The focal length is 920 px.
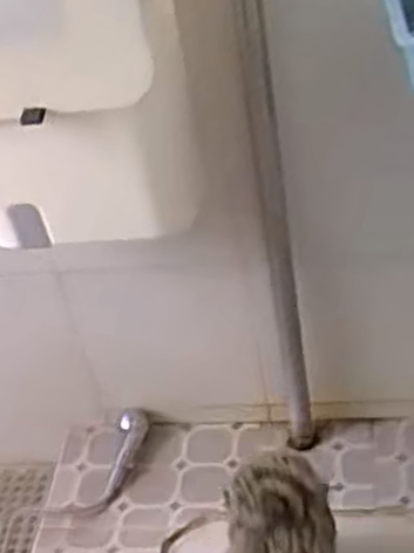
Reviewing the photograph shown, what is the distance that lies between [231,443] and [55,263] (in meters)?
0.368

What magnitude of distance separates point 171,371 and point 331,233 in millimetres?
311

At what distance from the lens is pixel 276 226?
1.185 m

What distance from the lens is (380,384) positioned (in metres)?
1.360

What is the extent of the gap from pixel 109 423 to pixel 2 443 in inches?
7.42

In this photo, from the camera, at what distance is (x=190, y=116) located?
1100mm

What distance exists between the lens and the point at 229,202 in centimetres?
117.1

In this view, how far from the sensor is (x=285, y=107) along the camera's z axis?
114.1 cm

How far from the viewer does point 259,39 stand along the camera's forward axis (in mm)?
1009

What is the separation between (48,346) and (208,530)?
14.02 inches

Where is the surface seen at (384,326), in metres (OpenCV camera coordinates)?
(0.249, 0.071, 1.296)

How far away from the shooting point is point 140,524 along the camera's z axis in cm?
124.9

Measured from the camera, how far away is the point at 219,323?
1286mm

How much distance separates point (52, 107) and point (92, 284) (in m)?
0.404

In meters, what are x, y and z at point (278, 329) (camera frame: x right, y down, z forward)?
(0.099, 0.075, 1.278)

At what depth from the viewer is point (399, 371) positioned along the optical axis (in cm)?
133.9

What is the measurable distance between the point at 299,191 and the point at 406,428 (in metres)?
0.387

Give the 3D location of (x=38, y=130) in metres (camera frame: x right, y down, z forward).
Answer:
(-0.164, -0.140, 0.920)
